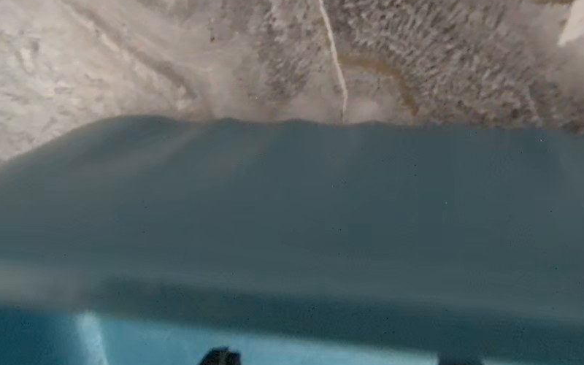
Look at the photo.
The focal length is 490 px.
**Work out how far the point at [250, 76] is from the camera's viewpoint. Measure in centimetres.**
11.0 centimetres, roughly.

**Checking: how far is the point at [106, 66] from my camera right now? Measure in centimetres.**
Roughly 11.9 centimetres.

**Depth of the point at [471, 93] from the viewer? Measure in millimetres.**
The point at [471, 93] sits about 97 millimetres away.

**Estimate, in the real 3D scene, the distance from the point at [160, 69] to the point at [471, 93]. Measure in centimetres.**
7.0 centimetres or so.

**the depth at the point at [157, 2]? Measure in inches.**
Roughly 4.2 inches from the viewpoint.

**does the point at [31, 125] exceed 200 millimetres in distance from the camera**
no

